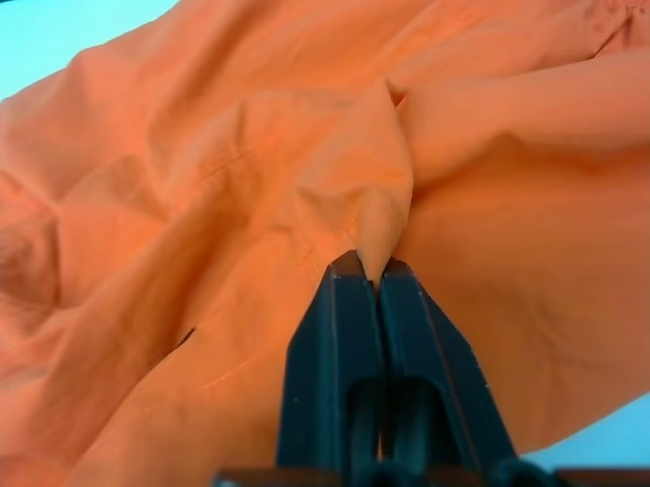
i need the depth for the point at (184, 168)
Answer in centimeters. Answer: 14.2
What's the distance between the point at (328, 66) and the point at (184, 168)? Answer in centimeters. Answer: 6.8
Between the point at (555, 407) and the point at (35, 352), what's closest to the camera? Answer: point at (555, 407)
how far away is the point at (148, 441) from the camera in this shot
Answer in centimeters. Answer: 8.8
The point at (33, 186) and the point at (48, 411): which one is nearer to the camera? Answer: point at (48, 411)
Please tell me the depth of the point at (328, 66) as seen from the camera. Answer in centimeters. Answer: 15.6
